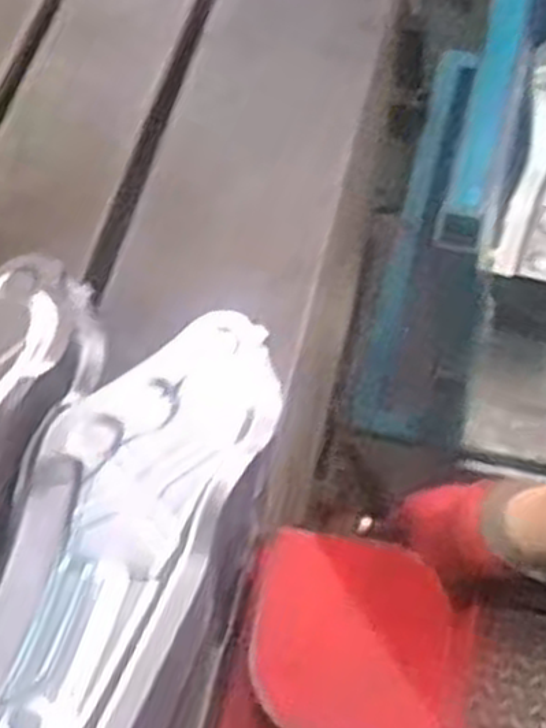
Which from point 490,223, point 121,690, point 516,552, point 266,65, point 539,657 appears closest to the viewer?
point 121,690

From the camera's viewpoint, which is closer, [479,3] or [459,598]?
[459,598]

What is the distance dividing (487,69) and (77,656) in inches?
39.10

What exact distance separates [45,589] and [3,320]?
0.20m

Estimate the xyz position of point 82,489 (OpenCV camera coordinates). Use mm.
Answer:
(-109, 71, 621)

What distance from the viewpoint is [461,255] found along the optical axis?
47.59 inches

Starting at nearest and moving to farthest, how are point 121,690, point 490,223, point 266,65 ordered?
1. point 121,690
2. point 266,65
3. point 490,223

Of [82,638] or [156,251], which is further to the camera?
[156,251]

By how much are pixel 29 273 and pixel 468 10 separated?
790 mm

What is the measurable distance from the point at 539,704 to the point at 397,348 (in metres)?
0.48

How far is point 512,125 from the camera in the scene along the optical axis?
1.22m

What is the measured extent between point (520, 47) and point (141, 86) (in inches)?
22.88

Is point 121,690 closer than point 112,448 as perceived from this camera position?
Yes

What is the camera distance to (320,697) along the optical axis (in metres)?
0.62

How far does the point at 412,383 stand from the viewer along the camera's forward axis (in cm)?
122.2

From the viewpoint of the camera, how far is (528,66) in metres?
1.27

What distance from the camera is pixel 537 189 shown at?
1.19 m

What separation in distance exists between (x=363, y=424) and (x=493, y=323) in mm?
199

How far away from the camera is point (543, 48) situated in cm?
127.9

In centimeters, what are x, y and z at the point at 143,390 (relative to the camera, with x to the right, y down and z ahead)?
(-8.1, 1.6, 66.7)

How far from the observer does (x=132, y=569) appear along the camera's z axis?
1.900ft

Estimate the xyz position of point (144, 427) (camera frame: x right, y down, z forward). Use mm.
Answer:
(-77, 38, 646)

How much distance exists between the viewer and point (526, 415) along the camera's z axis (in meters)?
1.22
